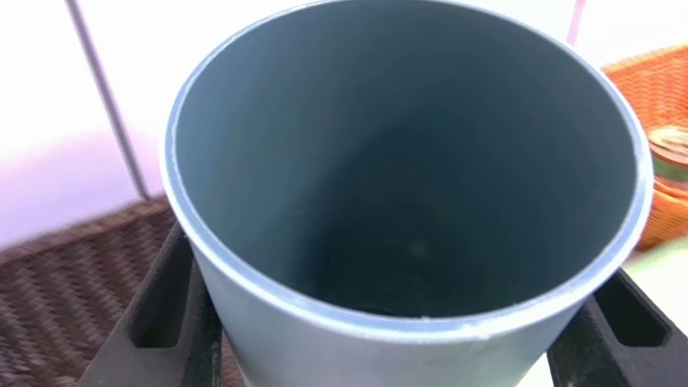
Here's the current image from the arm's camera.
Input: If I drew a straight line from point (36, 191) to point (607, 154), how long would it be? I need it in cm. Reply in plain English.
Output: They're about 32.3 cm apart.
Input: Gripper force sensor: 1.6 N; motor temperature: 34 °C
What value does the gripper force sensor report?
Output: The gripper force sensor reports 1.6 N.
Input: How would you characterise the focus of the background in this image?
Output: Soft and blurred
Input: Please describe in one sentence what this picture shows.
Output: A greyish-blue, round, open-topped container fills most of the view between dark gripper parts, with brown and orange woven items blurred in the background.
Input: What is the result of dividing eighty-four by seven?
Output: Twelve
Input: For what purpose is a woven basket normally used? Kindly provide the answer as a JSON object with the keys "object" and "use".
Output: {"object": "woven basket", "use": "holding, storing or carrying items"}
